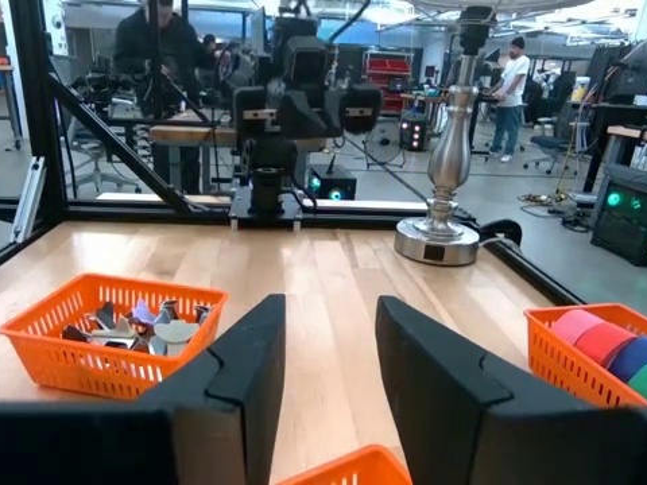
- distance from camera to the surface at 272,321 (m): 0.088
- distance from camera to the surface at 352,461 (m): 0.244
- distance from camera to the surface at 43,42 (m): 0.643
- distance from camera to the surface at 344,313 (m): 0.502
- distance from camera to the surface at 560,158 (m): 4.814
